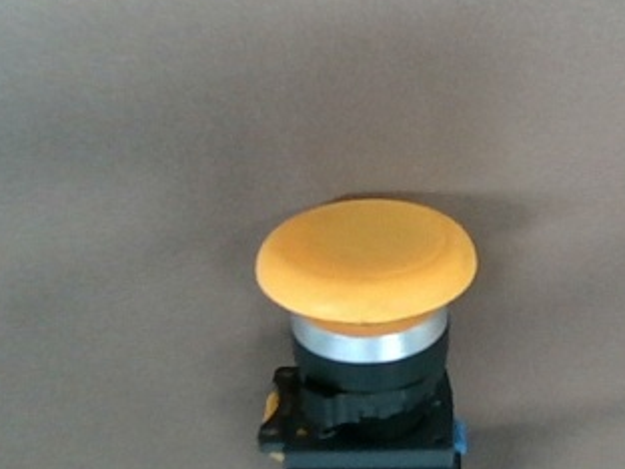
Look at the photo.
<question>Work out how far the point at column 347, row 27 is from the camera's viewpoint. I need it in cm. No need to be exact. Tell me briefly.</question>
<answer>14 centimetres or so.</answer>
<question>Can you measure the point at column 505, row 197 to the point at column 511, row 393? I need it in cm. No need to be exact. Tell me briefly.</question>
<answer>It comes to 5 centimetres.</answer>
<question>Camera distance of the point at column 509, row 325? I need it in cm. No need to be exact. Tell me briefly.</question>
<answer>16 centimetres from the camera.</answer>
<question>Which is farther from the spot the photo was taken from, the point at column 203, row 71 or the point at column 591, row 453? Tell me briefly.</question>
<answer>The point at column 591, row 453, it's more distant.</answer>
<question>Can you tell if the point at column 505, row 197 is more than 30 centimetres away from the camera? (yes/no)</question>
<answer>No.</answer>
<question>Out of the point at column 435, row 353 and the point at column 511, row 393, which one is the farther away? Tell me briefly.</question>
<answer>Probably the point at column 511, row 393.</answer>
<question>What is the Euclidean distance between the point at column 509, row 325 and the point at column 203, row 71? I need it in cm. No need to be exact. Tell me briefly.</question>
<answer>I get 8 centimetres.</answer>
